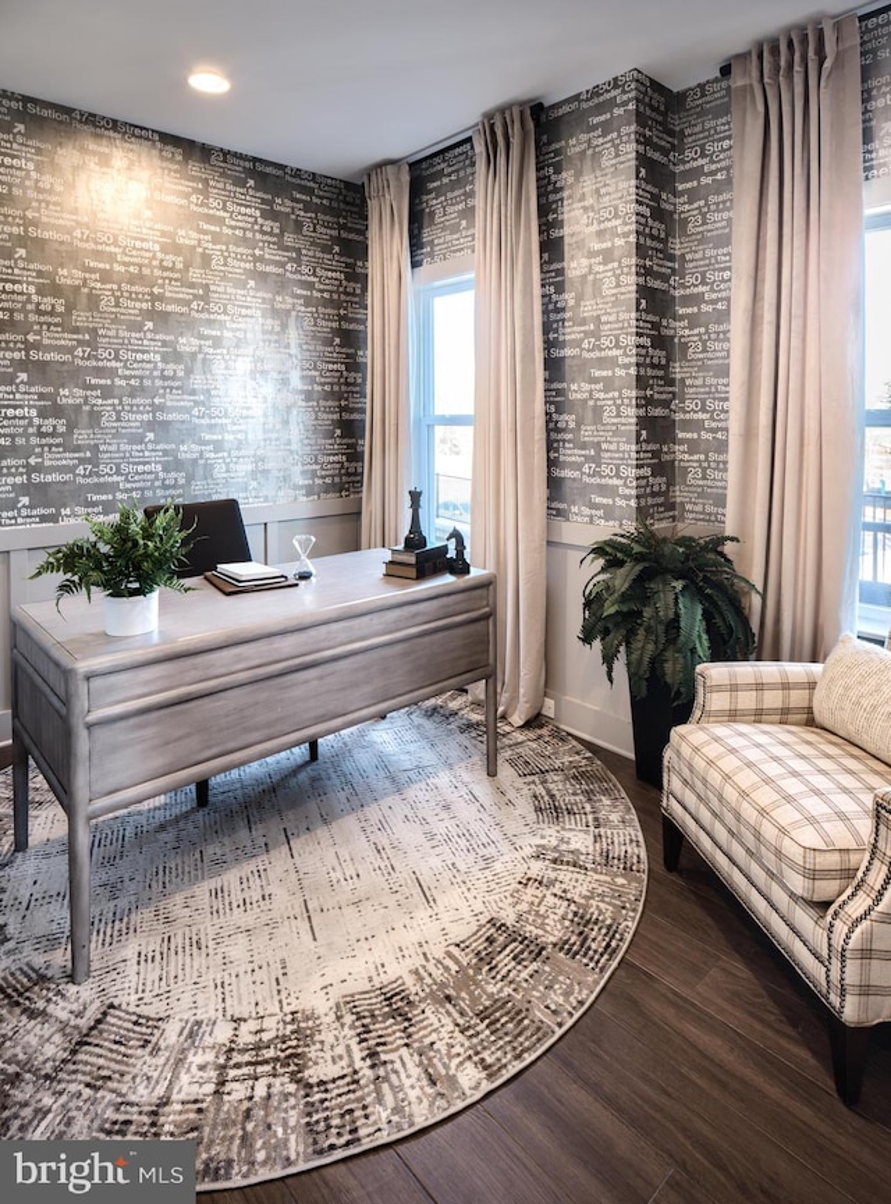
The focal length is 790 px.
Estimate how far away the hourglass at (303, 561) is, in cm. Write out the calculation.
Edges: (303, 535), (303, 581)
Physical size ≈ 16.1 cm
Size in the image = 581 - 535 = 46 px
Distance = focal length · physical size / size in the image = 790 · 16.1 / 46 = 276.5 cm
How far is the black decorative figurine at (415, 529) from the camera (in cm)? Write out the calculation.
Edges: (415, 488), (415, 552)
Physical size ≈ 23.0 cm
Size in the image = 552 - 488 = 64 px
Distance = focal length · physical size / size in the image = 790 · 23.0 / 64 = 283.9 cm
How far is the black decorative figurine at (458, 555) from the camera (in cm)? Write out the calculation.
Edges: (454, 527), (459, 576)
Physical size ≈ 18.1 cm
Size in the image = √((459 - 454)² + (576 - 527)²) = 49 px
Distance = focal length · physical size / size in the image = 790 · 18.1 / 49 = 291.8 cm
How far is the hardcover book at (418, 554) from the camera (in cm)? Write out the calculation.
Edges: (389, 557), (448, 552)
Physical size ≈ 20.9 cm
Size in the image = √((448 - 389)² + (557 - 552)²) = 59 px
Distance = focal length · physical size / size in the image = 790 · 20.9 / 59 = 279.8 cm
